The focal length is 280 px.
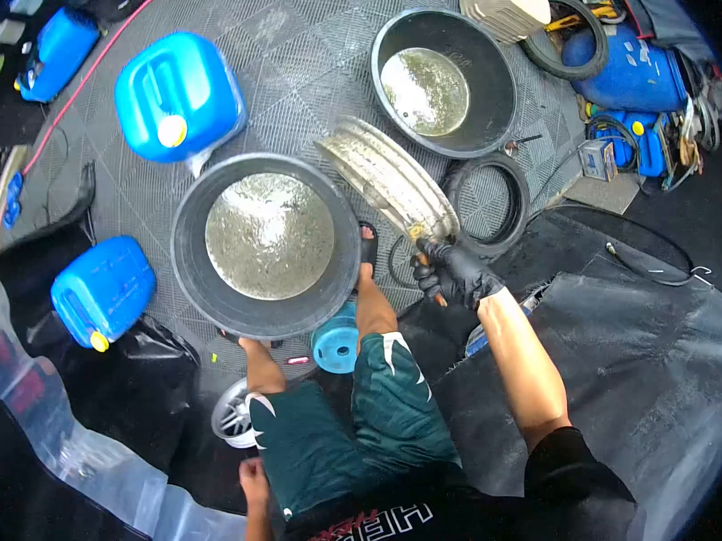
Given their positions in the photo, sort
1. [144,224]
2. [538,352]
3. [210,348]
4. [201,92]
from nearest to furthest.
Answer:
[538,352], [201,92], [144,224], [210,348]

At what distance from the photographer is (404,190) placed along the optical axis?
46.0cm

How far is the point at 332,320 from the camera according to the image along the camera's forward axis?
98.7cm

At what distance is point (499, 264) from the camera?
3.665ft

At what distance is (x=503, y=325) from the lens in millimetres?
332

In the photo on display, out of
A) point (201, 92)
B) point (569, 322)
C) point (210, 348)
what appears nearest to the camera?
point (201, 92)

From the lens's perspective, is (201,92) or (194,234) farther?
(194,234)

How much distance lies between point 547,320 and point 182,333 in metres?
1.431

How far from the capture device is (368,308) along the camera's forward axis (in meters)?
0.785

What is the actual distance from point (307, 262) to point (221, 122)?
1.960ft

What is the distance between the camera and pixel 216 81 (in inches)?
18.54

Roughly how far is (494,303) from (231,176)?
83.7 centimetres

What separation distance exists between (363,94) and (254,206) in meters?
0.558

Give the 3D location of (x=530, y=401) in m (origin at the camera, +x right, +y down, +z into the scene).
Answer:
(0.222, 0.170, 0.282)

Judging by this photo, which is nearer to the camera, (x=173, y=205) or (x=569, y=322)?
(x=569, y=322)

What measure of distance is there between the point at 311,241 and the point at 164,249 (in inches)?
23.57

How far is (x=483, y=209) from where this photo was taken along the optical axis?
1088 millimetres

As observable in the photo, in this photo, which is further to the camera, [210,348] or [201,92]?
[210,348]

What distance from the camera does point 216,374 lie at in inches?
45.74

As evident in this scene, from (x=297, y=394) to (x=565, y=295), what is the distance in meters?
0.866

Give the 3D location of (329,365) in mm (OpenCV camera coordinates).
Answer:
(-121, 372, 1034)

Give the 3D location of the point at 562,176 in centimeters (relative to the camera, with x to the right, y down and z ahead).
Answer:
(103.2, -47.0, 107.6)

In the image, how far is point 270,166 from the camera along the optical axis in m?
0.759
